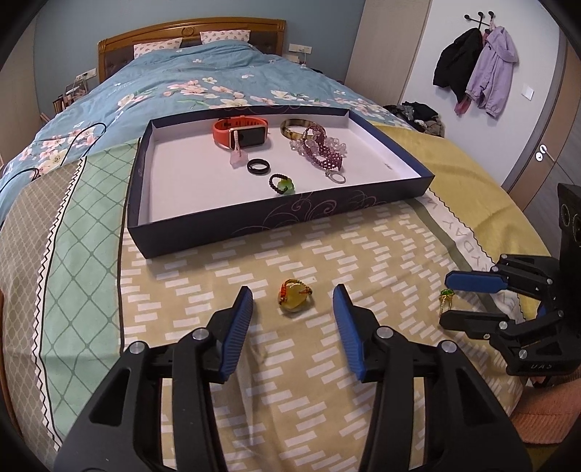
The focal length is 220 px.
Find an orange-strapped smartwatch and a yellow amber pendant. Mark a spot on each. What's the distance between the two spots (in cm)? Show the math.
Orange-strapped smartwatch: pixel (253, 130), depth ≈ 22.3 cm
Yellow amber pendant: pixel (293, 294), depth ≈ 12.5 cm
Offset in the image plane ≈ 15.4 cm
Depth offset = 22.3 − 12.5 = 9.8 cm
Total distance = √(offset in the image plane² + depth offset²) = √(15.4² + 9.8²) = 18.3 cm
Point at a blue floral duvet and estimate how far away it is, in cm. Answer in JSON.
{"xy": [188, 87], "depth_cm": 53.8}
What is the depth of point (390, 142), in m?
0.267
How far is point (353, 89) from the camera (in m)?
2.119
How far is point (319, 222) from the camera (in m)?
0.181
